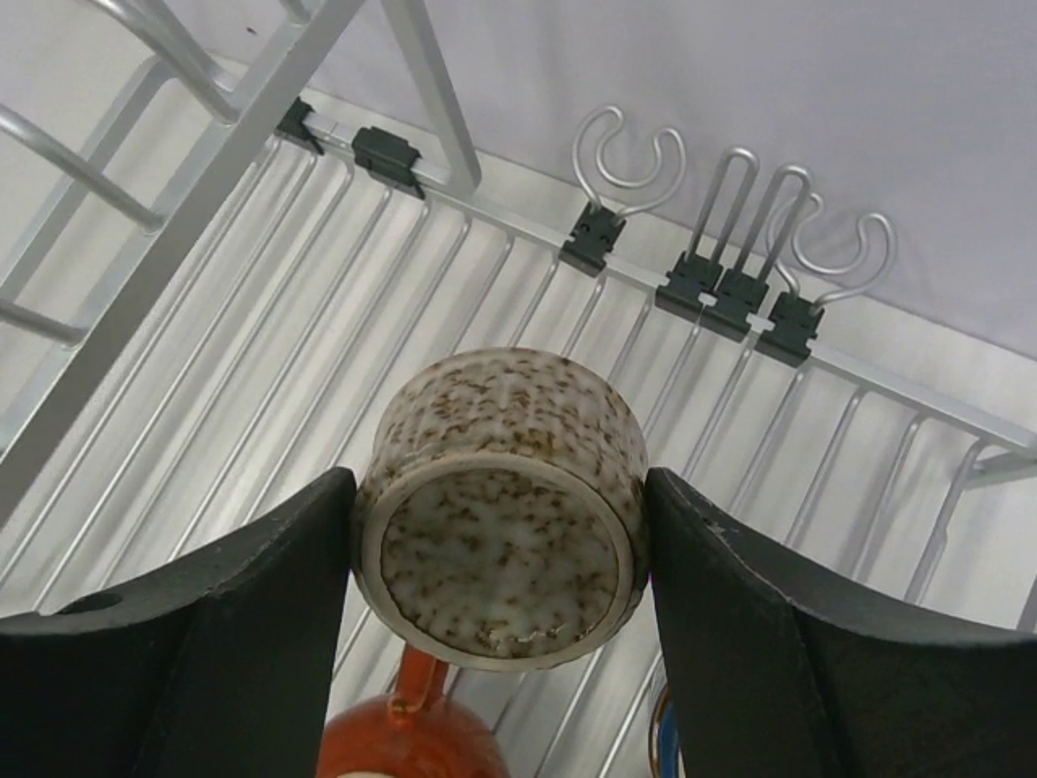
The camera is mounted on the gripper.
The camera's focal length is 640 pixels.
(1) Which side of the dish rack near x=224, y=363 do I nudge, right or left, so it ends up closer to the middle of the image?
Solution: Left.
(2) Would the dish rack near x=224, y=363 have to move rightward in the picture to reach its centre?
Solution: Yes.
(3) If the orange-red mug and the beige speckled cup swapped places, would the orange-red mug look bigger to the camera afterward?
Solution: Yes.
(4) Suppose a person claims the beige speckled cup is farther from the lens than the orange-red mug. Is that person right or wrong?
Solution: Wrong.
